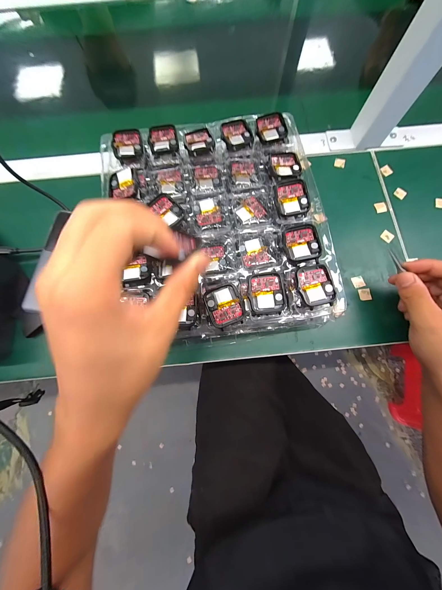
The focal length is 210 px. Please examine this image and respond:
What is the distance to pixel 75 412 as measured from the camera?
0.127 metres

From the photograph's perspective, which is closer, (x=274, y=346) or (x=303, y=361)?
(x=274, y=346)

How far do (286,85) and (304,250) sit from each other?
68.9cm

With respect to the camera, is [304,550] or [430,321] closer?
[430,321]

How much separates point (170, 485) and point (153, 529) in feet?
0.393

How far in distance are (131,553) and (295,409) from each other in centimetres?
81.8

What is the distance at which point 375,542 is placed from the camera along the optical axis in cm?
27.6

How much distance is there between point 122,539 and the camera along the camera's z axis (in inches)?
28.00

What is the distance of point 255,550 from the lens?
0.266 m

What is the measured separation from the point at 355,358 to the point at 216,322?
0.984 meters

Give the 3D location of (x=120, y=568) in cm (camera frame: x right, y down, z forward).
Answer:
(-31.5, 85.5, 66.3)

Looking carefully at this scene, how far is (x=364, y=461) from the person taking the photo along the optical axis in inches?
13.80

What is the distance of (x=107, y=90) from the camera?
2.925ft

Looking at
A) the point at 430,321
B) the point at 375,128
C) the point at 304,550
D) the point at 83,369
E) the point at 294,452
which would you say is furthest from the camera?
the point at 294,452

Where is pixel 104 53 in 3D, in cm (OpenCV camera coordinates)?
(-45.8, -94.7, 83.3)

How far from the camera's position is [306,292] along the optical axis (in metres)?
0.227

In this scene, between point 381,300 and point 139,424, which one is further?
point 139,424

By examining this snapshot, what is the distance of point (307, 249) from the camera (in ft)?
0.770

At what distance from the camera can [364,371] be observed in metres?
0.943

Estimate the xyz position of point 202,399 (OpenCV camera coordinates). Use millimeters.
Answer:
(-33, 188, 380)

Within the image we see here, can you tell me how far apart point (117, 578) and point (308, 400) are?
2.836 feet

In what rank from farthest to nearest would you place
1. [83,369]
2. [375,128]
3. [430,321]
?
1. [375,128]
2. [430,321]
3. [83,369]

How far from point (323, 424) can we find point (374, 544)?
0.137m
